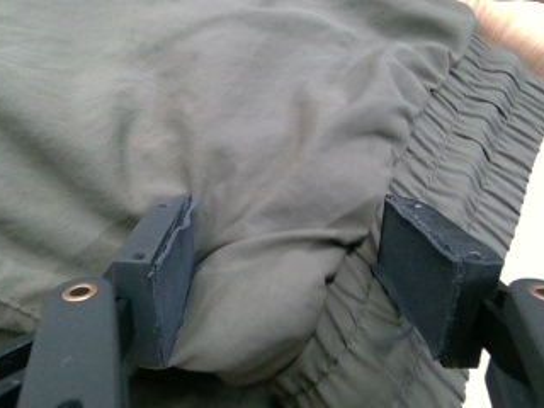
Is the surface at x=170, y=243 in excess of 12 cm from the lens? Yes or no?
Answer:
no
